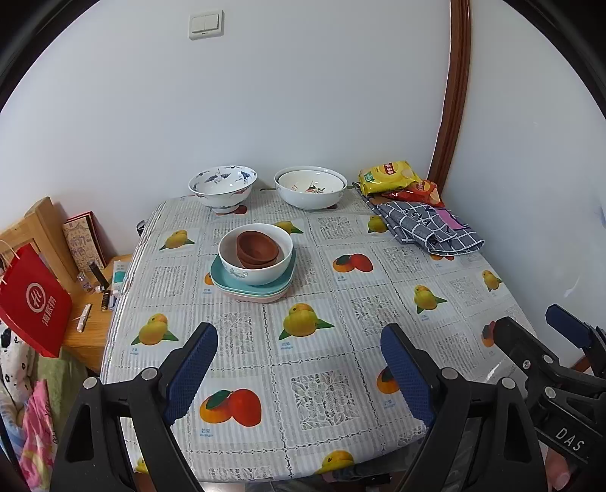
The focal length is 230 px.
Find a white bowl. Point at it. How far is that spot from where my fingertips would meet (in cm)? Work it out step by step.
Where the fingertips would meet: pixel (298, 324), depth ≈ 13.1 cm
White bowl: pixel (261, 275), depth ≈ 34.2 cm
Ahead = object depth − fingertip depth = 34.2 − 13.1 = 21.1 cm
Right of the fingertips ≈ -5.5 cm
Down from the fingertips ≈ -1.7 cm
Straight-line distance = √(ahead² + right² + down²) = √(21.1² + (-5.5)² + (-1.7)²) = 21.9 cm
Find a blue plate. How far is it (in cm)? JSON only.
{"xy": [219, 275], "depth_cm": 38.8}
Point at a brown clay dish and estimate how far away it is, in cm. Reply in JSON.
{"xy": [255, 248], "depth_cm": 40.3}
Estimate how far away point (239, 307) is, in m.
0.371
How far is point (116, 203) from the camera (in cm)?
58.0
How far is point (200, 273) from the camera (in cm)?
41.6
